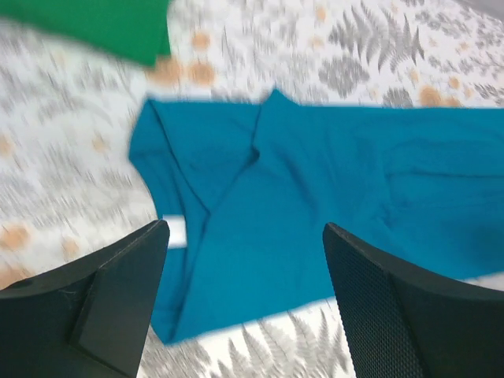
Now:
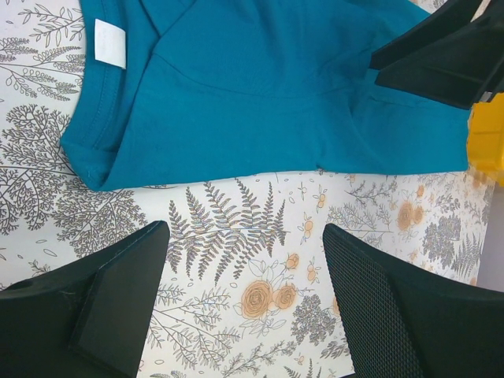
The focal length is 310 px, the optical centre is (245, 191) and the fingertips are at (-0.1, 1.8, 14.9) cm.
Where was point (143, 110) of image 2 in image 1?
[200, 274]
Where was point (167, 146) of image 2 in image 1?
[221, 296]
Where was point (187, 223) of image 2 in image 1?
[246, 360]
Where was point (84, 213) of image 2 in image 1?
[163, 359]
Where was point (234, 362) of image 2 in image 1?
out of view
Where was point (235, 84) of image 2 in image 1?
[276, 232]
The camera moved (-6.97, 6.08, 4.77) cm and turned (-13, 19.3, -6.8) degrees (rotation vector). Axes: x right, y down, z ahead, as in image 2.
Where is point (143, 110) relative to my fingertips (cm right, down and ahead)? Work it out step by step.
In image 1: (200, 274)
Lens distortion: small
Without the rotation = (200, 274) rotated by (13, -19.3, 6.8) degrees = (80, 194)
Disparity in y = 194 - 110 = 84 px
Pixels from centre = 194 - 191 = 3 px
Depth = (focal length · move down - pixels from centre · move ahead) / disparity = (310 · 6.08 - 3 · 4.77) / 84 = (1884.8 - 14.31) / 84 = 1870.49 / 84 = 22.3 cm
Right of the camera = (x - centre x) · depth / focal length = (143 - 245) · 22.3 / 310 = -7.3 cm
Down from the camera = (y - centre y) · depth / focal length = (110 - 191) · 22.3 / 310 = -5.8 cm
Offset = (right, down, depth) - fingertips = (-7.3, -5.8, 22.3) - (-0.1, 1.8, 14.9) = (-7.2, -7.6, 7.4) cm
If I closed now, would that point be between the fingertips? no
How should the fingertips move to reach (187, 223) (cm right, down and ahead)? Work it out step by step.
In image 1: (246, 360)
Lens distortion: small
Without the rotation = (246, 360) rotated by (13, -19.3, 6.8) degrees = (126, 278)
Disparity in x = 126 - 187 = -61 px
Pixels from centre = 126 - 245 = -119 px
Depth = (focal length · move right - pixels from centre · move ahead) / disparity = (310 · (-6.97) - (-119) · 4.77) / (-61) = (-2160.7 - (-567.63)) / (-61) = -1593.07 / (-61) = 26.1 cm
Right of the camera ≈ -5.0 cm
Down from the camera ≈ 2.6 cm
Offset = (right, down, depth) - fingertips = (-5.0, 2.6, 26.1) - (-0.1, 1.8, 14.9) = (-4.9, 0.8, 11.2) cm
If I closed now, would that point be between the fingertips? no
